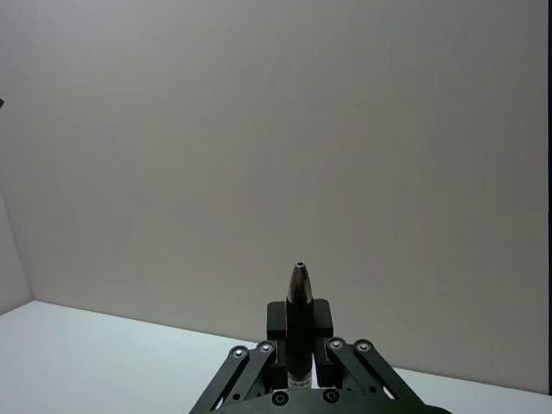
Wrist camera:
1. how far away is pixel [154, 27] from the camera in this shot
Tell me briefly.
0.511 m from the camera.
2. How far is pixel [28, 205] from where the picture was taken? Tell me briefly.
Roughly 0.776 m from the viewpoint.
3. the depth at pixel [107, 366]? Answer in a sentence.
I'd estimate 0.574 m.
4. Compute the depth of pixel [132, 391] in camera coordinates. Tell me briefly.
Roughly 0.509 m from the viewpoint.
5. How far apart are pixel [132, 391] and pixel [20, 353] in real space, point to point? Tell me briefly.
Estimated: 0.278 m.
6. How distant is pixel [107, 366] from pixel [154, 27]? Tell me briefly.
Just about 0.484 m.
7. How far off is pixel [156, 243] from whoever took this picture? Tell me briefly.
Looks like 0.626 m.
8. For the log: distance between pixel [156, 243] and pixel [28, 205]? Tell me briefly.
approx 0.340 m
